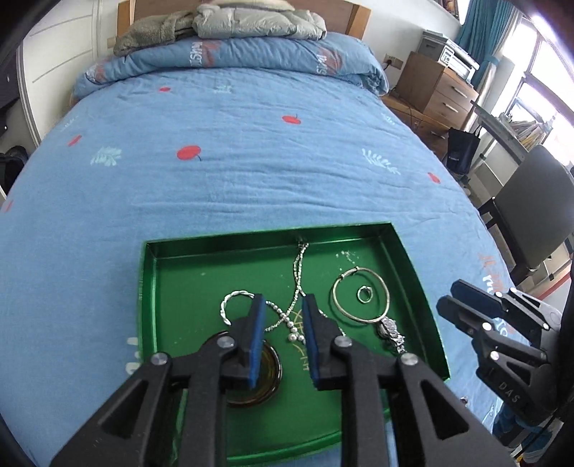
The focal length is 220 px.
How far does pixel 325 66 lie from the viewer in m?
0.745

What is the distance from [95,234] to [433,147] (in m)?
1.972

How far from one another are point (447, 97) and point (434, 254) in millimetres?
1506

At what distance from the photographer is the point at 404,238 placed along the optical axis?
1.014ft

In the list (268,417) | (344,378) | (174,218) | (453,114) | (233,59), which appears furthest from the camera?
(453,114)

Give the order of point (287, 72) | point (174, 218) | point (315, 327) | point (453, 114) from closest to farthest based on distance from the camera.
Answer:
point (315, 327) → point (174, 218) → point (287, 72) → point (453, 114)

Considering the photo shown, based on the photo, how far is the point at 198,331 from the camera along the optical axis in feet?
0.613

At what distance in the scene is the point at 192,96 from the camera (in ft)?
1.539

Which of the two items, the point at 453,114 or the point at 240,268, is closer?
the point at 240,268

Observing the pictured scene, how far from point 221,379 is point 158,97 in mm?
702

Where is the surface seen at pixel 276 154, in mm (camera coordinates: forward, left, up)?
(359, 13, 151)

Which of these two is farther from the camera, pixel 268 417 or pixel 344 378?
pixel 268 417

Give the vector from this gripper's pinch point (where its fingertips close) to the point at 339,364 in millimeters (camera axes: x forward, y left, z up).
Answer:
(-62, -20, -9)

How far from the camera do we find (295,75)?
708 millimetres

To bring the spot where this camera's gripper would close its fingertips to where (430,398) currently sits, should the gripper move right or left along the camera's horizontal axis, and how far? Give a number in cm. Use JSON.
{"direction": "right", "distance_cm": 4.7}

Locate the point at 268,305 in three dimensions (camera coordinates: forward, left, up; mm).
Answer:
(213, 16, -63)

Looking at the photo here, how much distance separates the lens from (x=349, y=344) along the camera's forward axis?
74mm

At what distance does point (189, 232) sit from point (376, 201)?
0.291 metres

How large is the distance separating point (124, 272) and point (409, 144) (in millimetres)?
747

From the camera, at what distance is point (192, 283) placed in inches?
8.30

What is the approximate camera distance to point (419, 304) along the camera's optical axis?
22.2 centimetres

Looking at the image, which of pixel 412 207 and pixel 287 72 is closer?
pixel 412 207

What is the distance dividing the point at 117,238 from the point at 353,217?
32.7cm

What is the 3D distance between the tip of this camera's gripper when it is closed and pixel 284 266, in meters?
0.110

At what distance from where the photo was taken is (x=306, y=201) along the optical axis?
1.016 feet

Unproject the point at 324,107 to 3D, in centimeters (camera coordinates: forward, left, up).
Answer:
(54.3, -11.7, 38.7)

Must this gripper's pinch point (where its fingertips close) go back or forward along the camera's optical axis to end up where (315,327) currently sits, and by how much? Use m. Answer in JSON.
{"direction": "back", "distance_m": 0.041}
